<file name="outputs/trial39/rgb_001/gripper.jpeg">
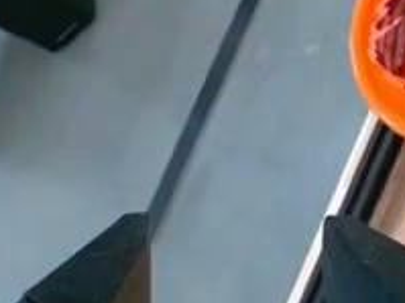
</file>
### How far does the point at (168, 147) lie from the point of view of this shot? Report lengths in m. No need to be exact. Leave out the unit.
2.0

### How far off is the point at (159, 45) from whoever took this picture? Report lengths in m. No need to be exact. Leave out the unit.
2.1

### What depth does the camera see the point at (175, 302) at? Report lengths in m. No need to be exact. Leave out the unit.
1.8

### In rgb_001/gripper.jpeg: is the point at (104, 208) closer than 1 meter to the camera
no

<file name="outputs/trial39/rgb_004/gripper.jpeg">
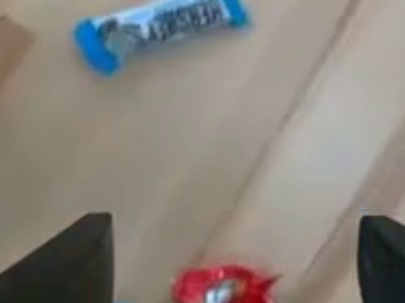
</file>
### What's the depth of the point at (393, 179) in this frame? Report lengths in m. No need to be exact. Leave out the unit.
0.4

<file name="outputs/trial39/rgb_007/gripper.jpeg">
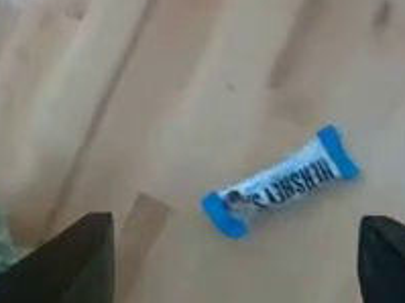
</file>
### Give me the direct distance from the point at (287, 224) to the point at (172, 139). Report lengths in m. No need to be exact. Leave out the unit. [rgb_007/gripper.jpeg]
0.1

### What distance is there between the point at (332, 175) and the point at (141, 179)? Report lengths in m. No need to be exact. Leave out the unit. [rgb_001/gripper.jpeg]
0.7

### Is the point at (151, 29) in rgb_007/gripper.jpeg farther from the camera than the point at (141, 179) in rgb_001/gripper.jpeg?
no

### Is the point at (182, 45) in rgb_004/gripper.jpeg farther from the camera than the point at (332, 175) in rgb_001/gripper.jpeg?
no

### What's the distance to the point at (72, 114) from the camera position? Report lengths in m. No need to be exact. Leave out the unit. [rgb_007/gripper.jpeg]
0.4

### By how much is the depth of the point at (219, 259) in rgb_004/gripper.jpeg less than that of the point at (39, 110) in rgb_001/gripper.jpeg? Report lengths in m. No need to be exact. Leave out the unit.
2.2

